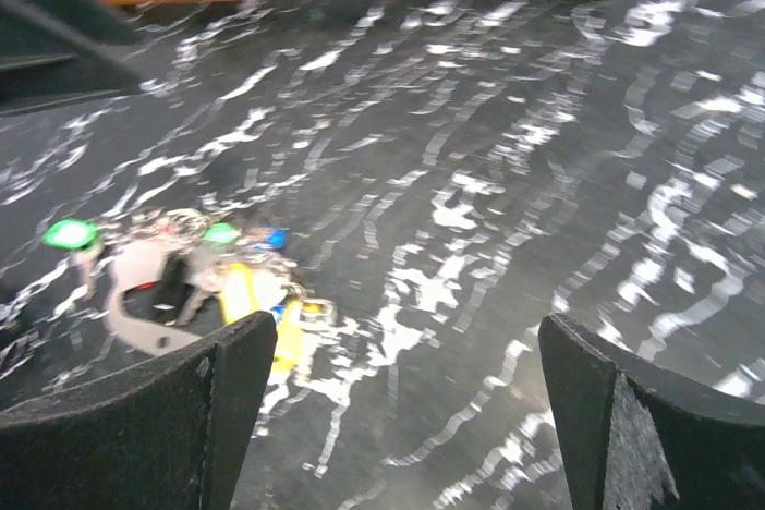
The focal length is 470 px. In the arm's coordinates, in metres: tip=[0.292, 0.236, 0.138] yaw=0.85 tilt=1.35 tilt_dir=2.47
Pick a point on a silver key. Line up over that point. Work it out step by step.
Silver key: pixel (213, 278)
Spot straight below the gripper: (462, 398)
Error right in the picture ≈ -0.168 m
Error up in the picture ≈ 0.088 m
Picture right, in the arm's axes = (cos(yaw), sin(yaw)) = (cos(0.85), sin(0.85)) = (0.660, 0.751)
Picture up, in the arm's axes = (-sin(yaw), cos(yaw)) = (-0.751, 0.660)
Move = error right * picture right + error up * picture up = -0.168 * (0.660, 0.751) + 0.088 * (-0.751, 0.660) = (-0.177, -0.068) m
Goal = tip + move = (0.292, 0.236) + (-0.177, -0.068) = (0.115, 0.168) m
Length of the move = sqrt((-0.177)^2 + (-0.068)^2) = 0.190 m
Lined up to begin with (within 0.02 m)? 0.190 >= 0.02, so no
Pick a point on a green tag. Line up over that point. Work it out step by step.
Green tag: pixel (71, 233)
Spot straight below the gripper: (462, 398)
Error right in the picture ≈ -0.301 m
Error up in the picture ≈ 0.139 m
Picture right, in the arm's axes = (cos(yaw), sin(yaw)) = (cos(0.85), sin(0.85)) = (0.660, 0.751)
Picture up, in the arm's axes = (-sin(yaw), cos(yaw)) = (-0.751, 0.660)
Move = error right * picture right + error up * picture up = -0.301 * (0.660, 0.751) + 0.139 * (-0.751, 0.660) = (-0.303, -0.134) m
Goal = tip + move = (0.292, 0.236) + (-0.303, -0.134) = (-0.011, 0.102) m
Length of the move = sqrt((-0.303)^2 + (-0.134)^2) = 0.331 m
Lined up to begin with (within 0.02 m)? 0.331 >= 0.02, so no
